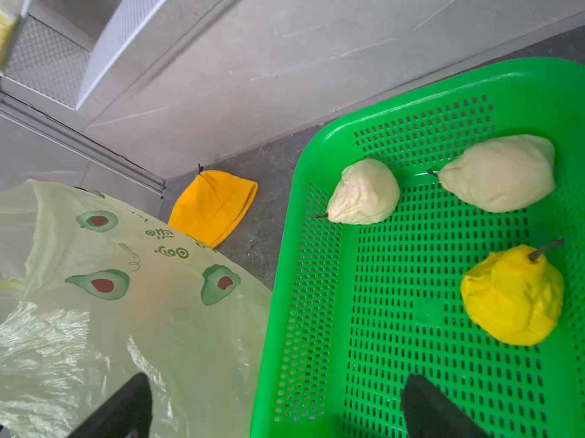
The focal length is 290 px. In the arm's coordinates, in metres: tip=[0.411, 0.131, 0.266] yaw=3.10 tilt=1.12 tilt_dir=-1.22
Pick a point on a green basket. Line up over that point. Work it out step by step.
Green basket: pixel (577, 401)
Going straight down, the gripper lands at: (451, 396)
Offset right in the picture ≈ 0.086 m
Offset up in the picture ≈ -0.002 m
Picture right, in the arm's axes = (cos(yaw), sin(yaw)) = (cos(3.10), sin(3.10)) = (-0.999, 0.042)
Picture up, in the arm's axes = (-sin(yaw), cos(yaw)) = (-0.042, -0.999)
Move = offset right * picture right + offset up * picture up = 0.086 * (-0.999, 0.042) + (-0.002) * (-0.042, -0.999) = (-0.086, 0.006) m
New position = tip + move = (0.411, 0.131) + (-0.086, 0.006) = (0.325, 0.137) m
Distance to move = sqrt((-0.086)^2 + 0.006^2) = 0.086 m
Lined up before the move (within 0.02 m)? 0.086 >= 0.02, so no
